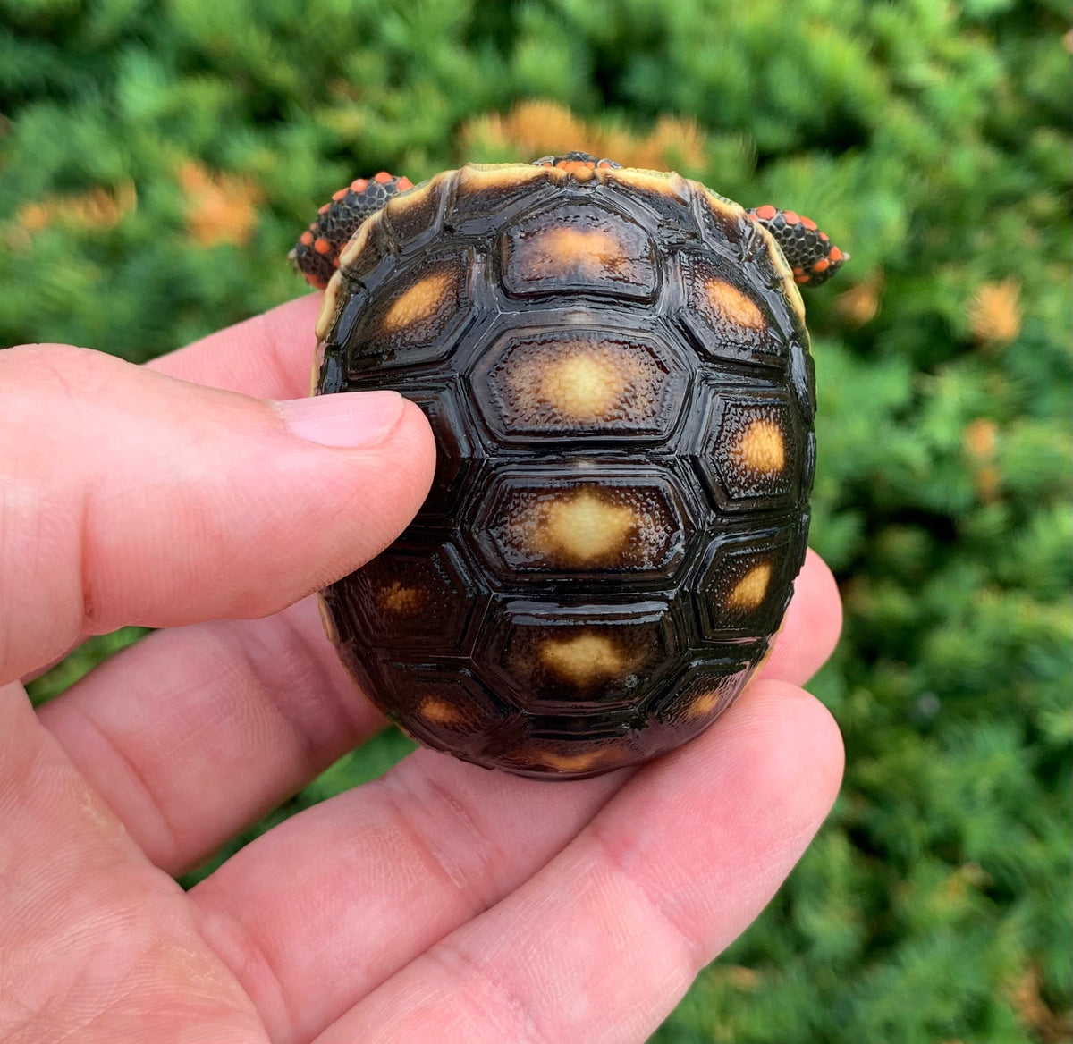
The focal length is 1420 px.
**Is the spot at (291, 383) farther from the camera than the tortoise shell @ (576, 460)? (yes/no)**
Yes.

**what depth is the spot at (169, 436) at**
12.1 centimetres.

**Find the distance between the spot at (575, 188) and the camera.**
14.2 centimetres.

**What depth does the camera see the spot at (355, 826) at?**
16.4 centimetres.

